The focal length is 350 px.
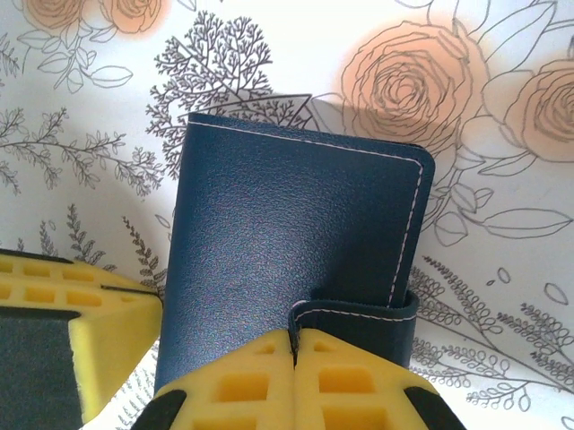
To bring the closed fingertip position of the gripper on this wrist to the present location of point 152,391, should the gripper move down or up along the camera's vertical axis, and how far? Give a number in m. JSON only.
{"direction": "down", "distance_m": 0.037}

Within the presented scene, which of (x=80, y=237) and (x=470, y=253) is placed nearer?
(x=470, y=253)

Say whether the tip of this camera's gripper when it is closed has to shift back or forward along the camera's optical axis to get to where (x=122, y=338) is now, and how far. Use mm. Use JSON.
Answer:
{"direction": "forward", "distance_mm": 18}

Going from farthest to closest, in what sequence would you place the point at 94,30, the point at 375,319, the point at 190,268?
the point at 94,30 > the point at 190,268 > the point at 375,319

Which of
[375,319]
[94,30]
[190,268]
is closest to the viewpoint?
[375,319]

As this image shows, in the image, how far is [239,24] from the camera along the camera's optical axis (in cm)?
11.6

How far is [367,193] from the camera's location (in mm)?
94

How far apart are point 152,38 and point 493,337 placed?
151mm

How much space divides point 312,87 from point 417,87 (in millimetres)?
31

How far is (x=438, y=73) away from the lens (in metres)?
0.098

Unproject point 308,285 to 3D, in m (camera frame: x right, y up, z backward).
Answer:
(0.005, -0.020, -0.101)

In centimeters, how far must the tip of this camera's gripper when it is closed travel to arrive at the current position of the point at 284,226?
3.3

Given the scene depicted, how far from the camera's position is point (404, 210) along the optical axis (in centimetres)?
9.1

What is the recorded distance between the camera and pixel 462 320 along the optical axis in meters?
0.102

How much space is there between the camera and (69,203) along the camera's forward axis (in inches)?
5.85

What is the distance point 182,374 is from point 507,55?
0.452ft

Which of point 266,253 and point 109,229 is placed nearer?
point 266,253

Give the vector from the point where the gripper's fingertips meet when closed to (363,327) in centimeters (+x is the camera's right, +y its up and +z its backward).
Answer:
(1.9, 0.5, 0.0)

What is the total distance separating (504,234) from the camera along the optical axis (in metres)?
0.097

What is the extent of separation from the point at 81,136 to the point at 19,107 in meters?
0.038

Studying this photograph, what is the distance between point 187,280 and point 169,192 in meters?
0.036

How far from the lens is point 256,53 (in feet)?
0.378

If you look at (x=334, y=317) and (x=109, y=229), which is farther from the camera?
(x=109, y=229)

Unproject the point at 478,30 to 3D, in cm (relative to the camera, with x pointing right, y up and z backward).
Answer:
(5.1, 5.0, -9.4)

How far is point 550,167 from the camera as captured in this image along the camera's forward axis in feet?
0.301

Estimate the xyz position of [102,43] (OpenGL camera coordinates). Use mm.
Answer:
(-73, 67, -135)
